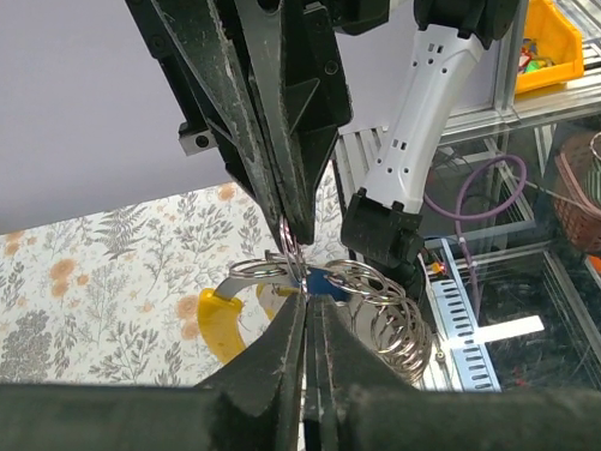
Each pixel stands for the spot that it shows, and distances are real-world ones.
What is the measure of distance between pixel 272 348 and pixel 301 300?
39 mm

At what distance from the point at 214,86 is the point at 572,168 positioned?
68.9 centimetres

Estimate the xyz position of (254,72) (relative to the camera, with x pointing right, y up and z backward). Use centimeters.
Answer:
(-1.5, 4.9, -15.2)

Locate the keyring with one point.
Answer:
(379, 312)

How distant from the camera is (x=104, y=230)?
82.7 cm

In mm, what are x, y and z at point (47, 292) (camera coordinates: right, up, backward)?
(-412, -109, -762)

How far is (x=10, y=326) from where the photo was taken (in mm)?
730

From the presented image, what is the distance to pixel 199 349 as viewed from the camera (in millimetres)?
626

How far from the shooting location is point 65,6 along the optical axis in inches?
25.52

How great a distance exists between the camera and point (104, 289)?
73.5 centimetres

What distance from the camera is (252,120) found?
15.1 cm

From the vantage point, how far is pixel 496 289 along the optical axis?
23.08 inches

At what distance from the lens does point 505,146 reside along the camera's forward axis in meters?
0.747

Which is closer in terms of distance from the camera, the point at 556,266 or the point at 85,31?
the point at 556,266

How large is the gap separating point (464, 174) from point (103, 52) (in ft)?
1.884

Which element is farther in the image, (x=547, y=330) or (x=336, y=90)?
(x=547, y=330)

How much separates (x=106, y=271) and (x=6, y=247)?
245mm

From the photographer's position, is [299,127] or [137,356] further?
[137,356]
